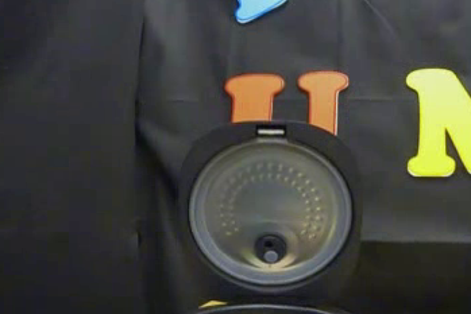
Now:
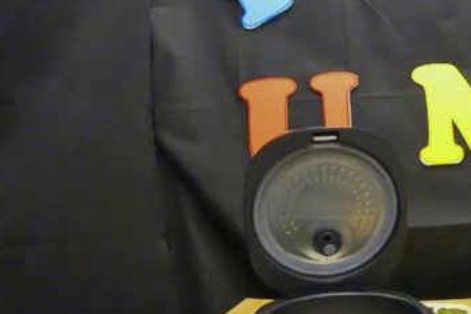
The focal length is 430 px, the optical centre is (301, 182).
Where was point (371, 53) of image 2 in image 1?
[366, 54]
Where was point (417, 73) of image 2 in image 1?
[412, 77]
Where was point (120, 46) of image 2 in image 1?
[111, 33]
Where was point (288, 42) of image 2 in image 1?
[280, 38]
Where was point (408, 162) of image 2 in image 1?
[386, 170]
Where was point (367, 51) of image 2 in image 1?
[362, 52]
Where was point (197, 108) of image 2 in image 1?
[182, 100]
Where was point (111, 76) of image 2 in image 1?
[97, 63]
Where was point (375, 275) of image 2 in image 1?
[324, 289]
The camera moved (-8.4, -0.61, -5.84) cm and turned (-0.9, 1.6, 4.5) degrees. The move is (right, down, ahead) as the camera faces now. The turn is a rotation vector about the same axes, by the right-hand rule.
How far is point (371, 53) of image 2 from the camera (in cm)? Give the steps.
Same point in image 1: (366, 54)
Lens distortion: too large to triangulate
Estimated depth ≈ 112.5 cm
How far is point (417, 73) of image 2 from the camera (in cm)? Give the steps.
Same point in image 1: (412, 77)
Lens distortion: too large to triangulate
Estimated depth ≈ 109.9 cm
